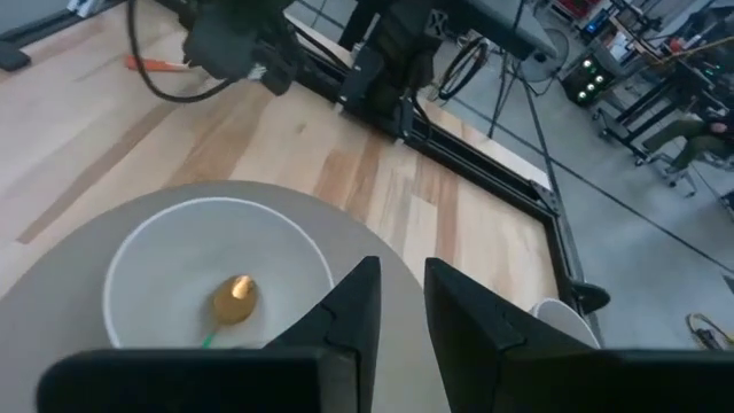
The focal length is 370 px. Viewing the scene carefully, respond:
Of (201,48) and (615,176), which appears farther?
(615,176)

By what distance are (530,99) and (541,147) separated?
869 millimetres

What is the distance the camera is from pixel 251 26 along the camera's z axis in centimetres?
36.6

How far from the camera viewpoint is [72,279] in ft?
0.881

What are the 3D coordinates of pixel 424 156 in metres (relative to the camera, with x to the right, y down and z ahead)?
(0.092, -0.084, 0.599)

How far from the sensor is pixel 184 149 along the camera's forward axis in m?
0.383

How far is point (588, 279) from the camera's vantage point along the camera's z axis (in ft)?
7.636

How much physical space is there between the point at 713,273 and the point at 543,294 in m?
4.052

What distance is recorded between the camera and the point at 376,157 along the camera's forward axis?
53.4cm

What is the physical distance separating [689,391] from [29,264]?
0.353 meters

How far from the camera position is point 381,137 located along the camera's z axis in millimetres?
571

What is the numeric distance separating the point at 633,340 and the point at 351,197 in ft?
8.019

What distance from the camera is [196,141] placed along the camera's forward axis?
1.304 feet

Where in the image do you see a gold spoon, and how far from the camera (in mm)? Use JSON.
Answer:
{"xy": [237, 297], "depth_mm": 300}

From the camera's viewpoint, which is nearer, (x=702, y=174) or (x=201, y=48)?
(x=201, y=48)

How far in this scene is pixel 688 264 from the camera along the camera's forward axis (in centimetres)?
320.1

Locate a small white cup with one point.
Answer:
[562, 321]

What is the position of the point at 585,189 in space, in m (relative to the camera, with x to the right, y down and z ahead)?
(1.835, -0.159, 3.120)

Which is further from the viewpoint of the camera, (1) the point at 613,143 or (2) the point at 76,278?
(1) the point at 613,143
